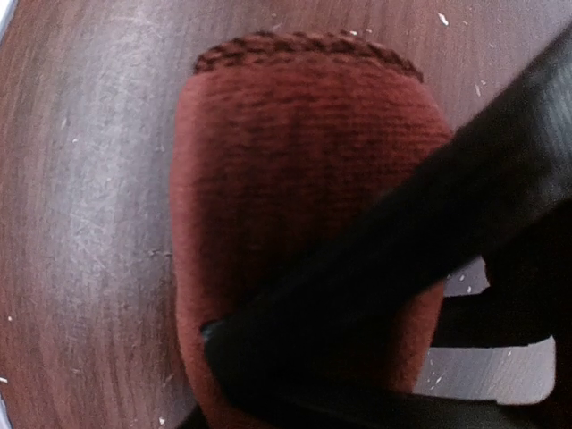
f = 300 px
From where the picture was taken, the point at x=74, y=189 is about 71 millimetres away.
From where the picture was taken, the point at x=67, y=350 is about 75 millimetres away.
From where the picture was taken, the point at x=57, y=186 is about 69 millimetres away.
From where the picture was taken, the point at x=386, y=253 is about 32 millimetres away.
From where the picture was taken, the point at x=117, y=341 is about 80 millimetres away.
